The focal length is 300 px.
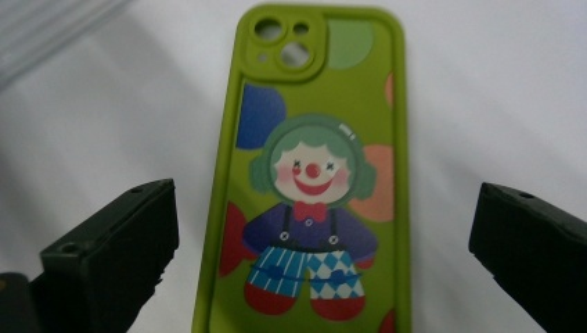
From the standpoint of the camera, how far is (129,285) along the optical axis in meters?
0.066

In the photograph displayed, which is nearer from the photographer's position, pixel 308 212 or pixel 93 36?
pixel 308 212

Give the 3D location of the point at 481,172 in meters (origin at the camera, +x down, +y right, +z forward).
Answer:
(0.002, 0.079, 0.125)

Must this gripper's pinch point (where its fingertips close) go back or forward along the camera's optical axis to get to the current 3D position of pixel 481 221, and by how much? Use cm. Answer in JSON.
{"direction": "back", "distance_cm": 2.7}

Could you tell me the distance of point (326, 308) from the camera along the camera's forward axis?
104 millimetres

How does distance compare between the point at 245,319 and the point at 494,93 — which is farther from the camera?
the point at 494,93

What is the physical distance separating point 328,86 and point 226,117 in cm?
4.5

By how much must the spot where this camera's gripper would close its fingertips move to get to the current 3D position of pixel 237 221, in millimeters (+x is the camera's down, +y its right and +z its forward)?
(12, -30, 1)

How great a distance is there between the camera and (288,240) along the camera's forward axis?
111 millimetres

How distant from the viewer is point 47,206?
0.129 m

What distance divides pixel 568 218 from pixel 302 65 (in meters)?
0.099

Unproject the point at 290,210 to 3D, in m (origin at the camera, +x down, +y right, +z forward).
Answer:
(0.016, -0.001, 0.114)

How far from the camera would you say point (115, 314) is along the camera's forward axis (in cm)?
6.1

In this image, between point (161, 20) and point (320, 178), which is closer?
point (320, 178)

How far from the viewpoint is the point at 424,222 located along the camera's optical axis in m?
0.121

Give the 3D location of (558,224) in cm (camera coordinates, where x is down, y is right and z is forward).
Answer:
(1.2, 5.8, 6.5)

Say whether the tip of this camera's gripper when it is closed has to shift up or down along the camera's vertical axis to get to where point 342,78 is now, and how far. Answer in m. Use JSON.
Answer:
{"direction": "up", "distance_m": 0.046}

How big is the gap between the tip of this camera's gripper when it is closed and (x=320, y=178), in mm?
6

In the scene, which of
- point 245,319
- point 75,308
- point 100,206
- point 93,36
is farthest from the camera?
point 93,36

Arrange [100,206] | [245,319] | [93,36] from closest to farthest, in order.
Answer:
[245,319] → [100,206] → [93,36]

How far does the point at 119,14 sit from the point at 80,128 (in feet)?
0.206

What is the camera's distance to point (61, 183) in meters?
0.132

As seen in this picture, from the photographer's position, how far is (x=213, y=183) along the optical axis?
11.7 centimetres

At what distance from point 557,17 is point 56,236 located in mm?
248

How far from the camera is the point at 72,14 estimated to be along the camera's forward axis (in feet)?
0.504

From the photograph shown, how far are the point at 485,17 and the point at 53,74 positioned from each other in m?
0.212

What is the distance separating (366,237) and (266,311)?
0.044 meters
